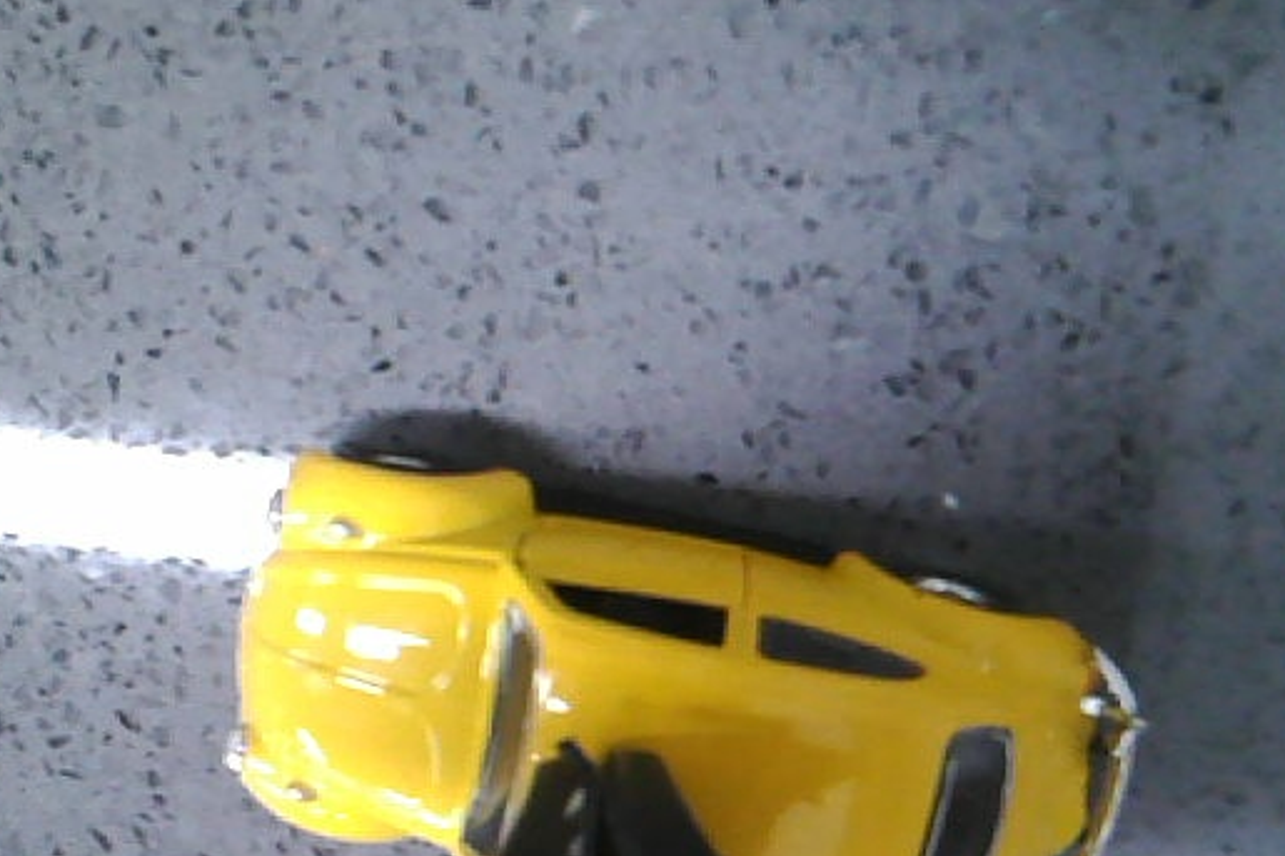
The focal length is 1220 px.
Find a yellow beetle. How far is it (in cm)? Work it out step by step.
Position in the image: (897, 754)
Endpoints: (246, 603), (1110, 831)
Span in pixels = sqrt((1110 - 246)^2 + (831 - 603)^2) = 894 px
Actual span ≈ 9.7 cm
Depth = focal length * actual span / span in pixels = 1220 * 9.7 / 894 = 13.2 cm
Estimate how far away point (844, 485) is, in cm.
14.7
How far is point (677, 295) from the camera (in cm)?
14.3
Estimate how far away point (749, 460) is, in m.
0.147
